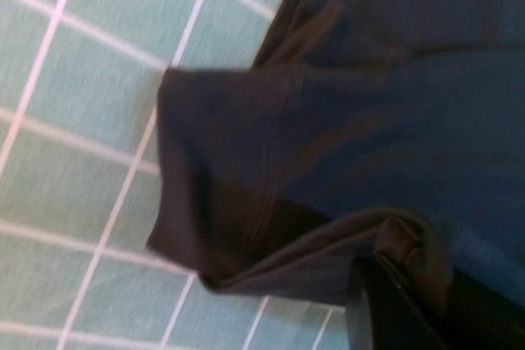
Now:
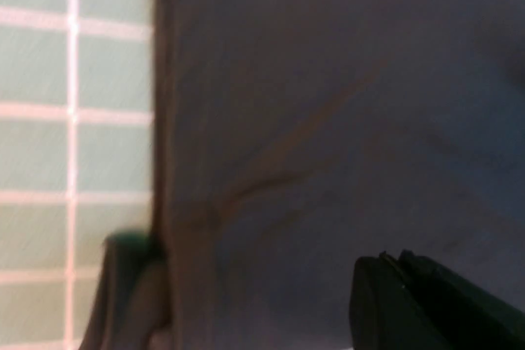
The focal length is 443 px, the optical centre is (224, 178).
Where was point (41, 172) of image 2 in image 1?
out of view
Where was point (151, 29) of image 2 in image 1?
out of view
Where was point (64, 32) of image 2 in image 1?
out of view
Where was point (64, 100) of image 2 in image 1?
out of view
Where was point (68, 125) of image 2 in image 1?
out of view
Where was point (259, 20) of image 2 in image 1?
out of view
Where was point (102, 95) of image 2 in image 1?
out of view
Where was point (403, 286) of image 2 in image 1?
on the gripper
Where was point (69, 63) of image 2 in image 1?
out of view
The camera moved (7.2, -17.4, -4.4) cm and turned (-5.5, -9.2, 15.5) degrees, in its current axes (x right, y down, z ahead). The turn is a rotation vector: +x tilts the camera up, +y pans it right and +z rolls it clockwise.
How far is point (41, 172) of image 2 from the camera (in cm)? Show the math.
Match in image 1: out of view, so can't triangulate
Estimated depth ≈ 19.4 cm
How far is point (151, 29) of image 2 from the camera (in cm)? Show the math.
Match in image 1: out of view, so can't triangulate
Estimated depth ≈ 19.5 cm
